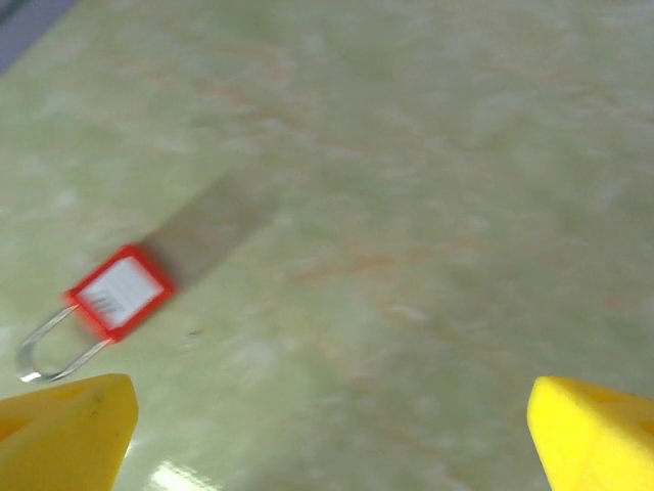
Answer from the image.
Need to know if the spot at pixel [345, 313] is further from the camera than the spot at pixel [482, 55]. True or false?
false
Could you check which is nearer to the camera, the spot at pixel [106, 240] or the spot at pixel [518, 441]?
the spot at pixel [106, 240]
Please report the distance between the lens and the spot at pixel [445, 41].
around 0.313 meters
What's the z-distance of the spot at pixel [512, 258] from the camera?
around 0.303 meters
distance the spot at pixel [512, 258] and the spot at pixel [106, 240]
around 0.281 meters
